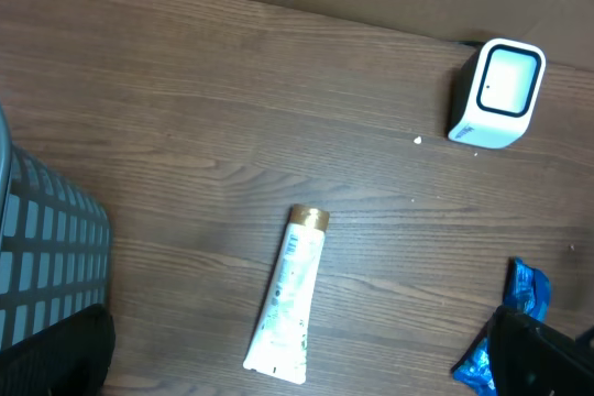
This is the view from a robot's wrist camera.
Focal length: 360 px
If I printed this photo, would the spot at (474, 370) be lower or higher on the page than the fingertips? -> lower
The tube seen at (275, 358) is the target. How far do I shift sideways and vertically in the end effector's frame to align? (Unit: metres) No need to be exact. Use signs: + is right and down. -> [-0.02, 0.29]
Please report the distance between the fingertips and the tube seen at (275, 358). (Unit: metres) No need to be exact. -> 0.37
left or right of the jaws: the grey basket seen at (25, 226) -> left
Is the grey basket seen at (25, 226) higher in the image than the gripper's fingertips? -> yes
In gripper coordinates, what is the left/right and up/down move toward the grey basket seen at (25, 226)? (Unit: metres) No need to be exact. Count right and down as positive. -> [-0.18, 0.05]
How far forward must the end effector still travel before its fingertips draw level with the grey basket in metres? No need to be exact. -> 0.14
